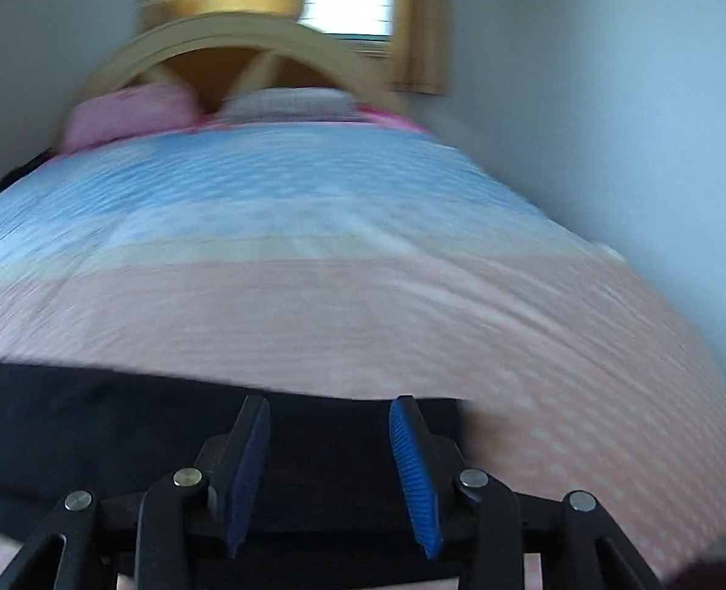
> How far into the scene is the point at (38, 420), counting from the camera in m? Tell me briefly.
Roughly 0.211 m from the viewpoint.
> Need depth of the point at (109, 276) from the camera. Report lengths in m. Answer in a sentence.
The camera is 0.423 m from the point at (109, 276).
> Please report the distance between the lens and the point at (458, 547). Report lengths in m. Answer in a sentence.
It's about 0.059 m away.
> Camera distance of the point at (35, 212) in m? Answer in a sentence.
I'd estimate 0.643 m.
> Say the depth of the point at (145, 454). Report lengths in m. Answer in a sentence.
It's 0.206 m away.
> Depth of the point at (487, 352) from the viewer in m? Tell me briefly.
0.321 m from the camera.
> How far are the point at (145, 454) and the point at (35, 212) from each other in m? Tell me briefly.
Close to 0.840 m.
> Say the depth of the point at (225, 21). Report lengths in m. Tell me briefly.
Depth: 1.339 m.
